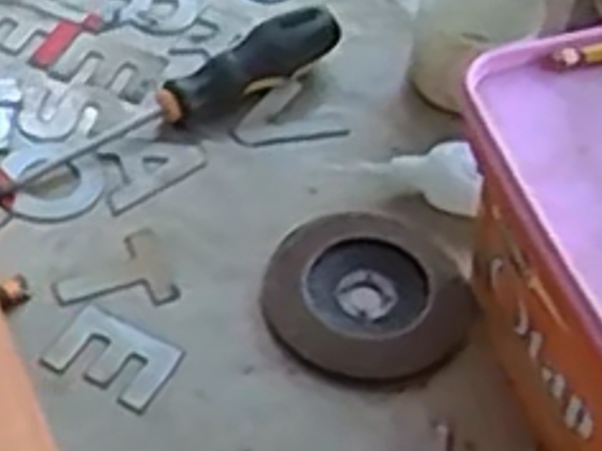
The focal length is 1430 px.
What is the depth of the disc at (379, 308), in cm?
66.6
